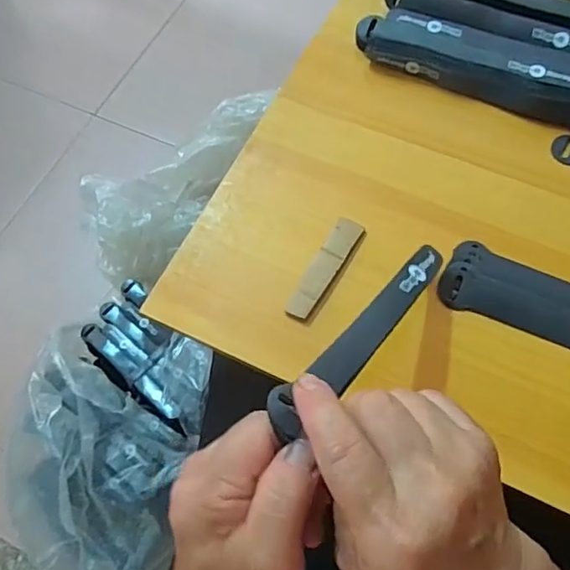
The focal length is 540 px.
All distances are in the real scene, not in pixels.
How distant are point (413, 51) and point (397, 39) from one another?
0.018 meters

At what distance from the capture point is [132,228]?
84.8 cm

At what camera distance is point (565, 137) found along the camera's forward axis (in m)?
0.416

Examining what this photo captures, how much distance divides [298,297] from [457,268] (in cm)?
11.7

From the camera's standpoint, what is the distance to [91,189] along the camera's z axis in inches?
34.07

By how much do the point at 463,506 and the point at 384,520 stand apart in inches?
1.25

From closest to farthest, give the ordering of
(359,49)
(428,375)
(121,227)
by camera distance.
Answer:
1. (428,375)
2. (359,49)
3. (121,227)

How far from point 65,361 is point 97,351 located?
3.17 inches

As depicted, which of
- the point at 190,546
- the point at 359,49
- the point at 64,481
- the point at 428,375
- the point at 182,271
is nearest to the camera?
the point at 190,546

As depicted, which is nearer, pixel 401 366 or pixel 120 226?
pixel 401 366

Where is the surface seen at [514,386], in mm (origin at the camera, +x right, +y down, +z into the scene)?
(154, 69, 353)

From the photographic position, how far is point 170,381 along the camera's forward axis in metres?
0.763

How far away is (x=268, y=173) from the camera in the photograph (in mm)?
425

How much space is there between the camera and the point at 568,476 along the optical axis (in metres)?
0.334

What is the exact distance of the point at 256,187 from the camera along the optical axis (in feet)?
1.386

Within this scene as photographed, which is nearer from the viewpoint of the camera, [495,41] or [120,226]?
[495,41]

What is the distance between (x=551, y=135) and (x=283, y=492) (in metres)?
0.357

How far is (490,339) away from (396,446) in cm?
18.7

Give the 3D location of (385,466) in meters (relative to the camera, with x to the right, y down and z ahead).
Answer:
(0.038, 0.069, 0.205)

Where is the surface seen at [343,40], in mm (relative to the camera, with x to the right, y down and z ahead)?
(53, -220, 475)

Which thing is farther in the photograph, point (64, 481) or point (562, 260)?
point (64, 481)

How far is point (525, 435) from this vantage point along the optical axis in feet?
1.126

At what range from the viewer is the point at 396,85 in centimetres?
44.6
